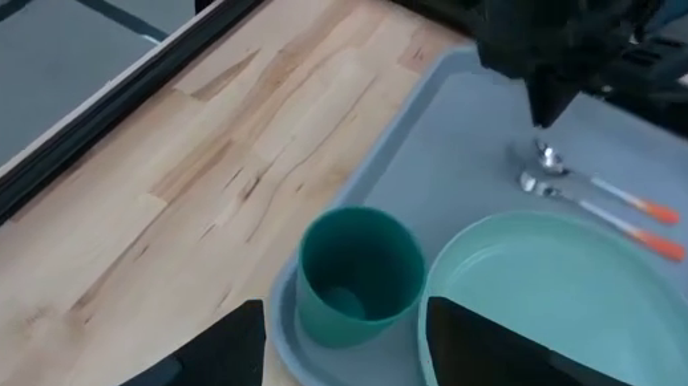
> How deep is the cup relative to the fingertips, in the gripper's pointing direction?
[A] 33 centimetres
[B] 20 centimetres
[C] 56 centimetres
[B]
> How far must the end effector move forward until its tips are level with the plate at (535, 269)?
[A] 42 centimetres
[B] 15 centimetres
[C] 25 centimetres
[C]
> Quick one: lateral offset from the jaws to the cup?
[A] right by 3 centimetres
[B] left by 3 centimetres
[A]
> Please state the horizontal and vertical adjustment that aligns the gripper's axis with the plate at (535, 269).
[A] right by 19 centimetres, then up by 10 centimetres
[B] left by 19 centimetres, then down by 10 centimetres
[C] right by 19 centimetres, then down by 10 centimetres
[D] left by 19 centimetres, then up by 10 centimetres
[C]
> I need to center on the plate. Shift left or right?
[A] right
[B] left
[A]
